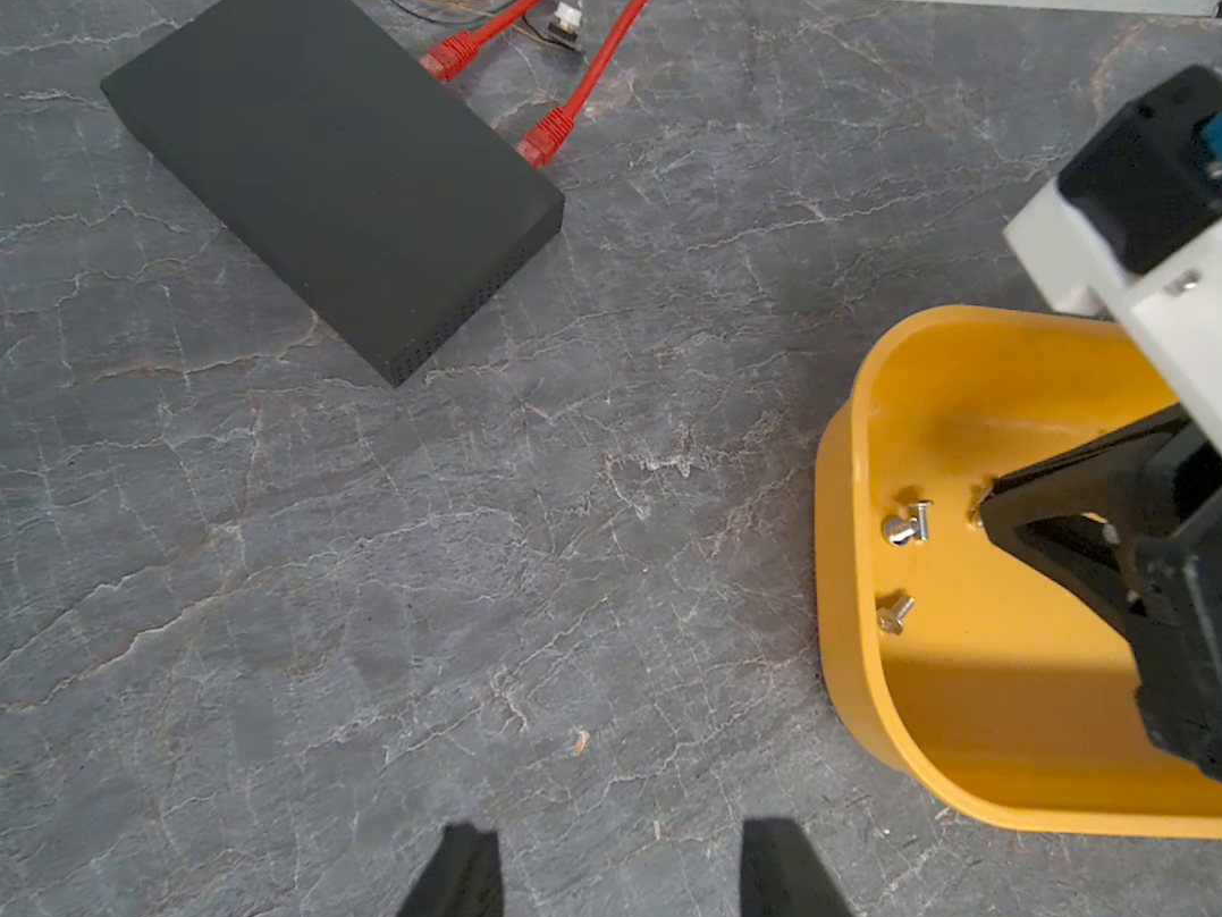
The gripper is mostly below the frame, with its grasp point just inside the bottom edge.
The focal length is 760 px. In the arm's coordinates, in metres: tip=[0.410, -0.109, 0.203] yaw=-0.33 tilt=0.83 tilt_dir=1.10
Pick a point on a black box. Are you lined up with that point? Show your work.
Black box: at (376, 193)
Where the gripper would land if it went straight down: (529, 785)
Gap right in the image: about -0.067 m
Gap up in the image: about 0.203 m
Image right, in the arm's axes = (cos(yaw), sin(yaw)) = (cos(-0.33), sin(-0.33)) = (0.946, -0.324)
Image up, in the arm's axes = (-sin(yaw), cos(yaw)) = (0.324, 0.946)
Move = gap right * image right + gap up * image up = -0.067 * (0.946, -0.324) + 0.203 * (0.324, 0.946) = (0.002, 0.214) m
Goal = tip + move = (0.410, -0.109) + (0.002, 0.214) = (0.412, 0.105) m
Distance to move = sqrt(0.002^2 + 0.214^2) = 0.214 m
Lined up (within 0.02 m)? 0.214 >= 0.02, so no
